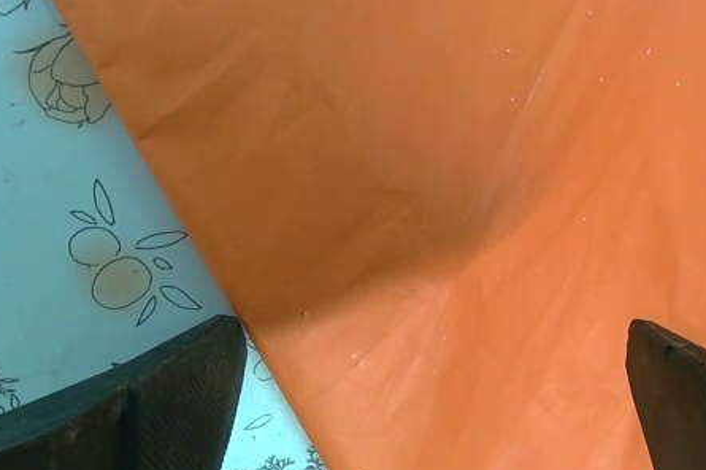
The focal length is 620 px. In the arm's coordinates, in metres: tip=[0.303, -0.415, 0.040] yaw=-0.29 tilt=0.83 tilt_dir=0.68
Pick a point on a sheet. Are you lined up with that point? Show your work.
Sheet: pixel (18, 154)
Going straight down, the gripper lands at: (384, 303)
Offset right in the image ~ -0.080 m
Offset up in the image ~ 0.044 m
Image right, in the arm's axes = (cos(yaw), sin(yaw)) = (cos(-0.29), sin(-0.29)) = (0.958, -0.286)
Image up, in the arm's axes = (-sin(yaw), cos(yaw)) = (0.286, 0.958)
Move = offset right * image right + offset up * image up = -0.080 * (0.958, -0.286) + 0.044 * (0.286, 0.958) = (-0.064, 0.065) m
New position = tip + move = (0.303, -0.415) + (-0.064, 0.065) = (0.239, -0.350) m
Length of the move = sqrt((-0.064)**2 + 0.065**2) = 0.091 m
Lined up (within 0.02 m)? 0.091 >= 0.02, so no
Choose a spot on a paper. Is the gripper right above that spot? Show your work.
Paper: pixel (459, 123)
Going straight down, the gripper lands at: (384, 303)
Offset right in the image ~ 0.022 m
Offset up in the image ~ 0.048 m
Image right, in the arm's axes = (cos(yaw), sin(yaw)) = (cos(-0.29), sin(-0.29)) = (0.958, -0.286)
Image up, in the arm's axes = (-sin(yaw), cos(yaw)) = (0.286, 0.958)
Move = offset right * image right + offset up * image up = 0.022 * (0.958, -0.286) + 0.048 * (0.286, 0.958) = (0.035, 0.040) m
New position = tip + move = (0.303, -0.415) + (0.035, 0.040) = (0.338, -0.375) m
Length of the move = sqrt(0.035**2 + 0.040**2) = 0.053 m
Lined up (within 0.02 m)? 0.053 >= 0.02, so no
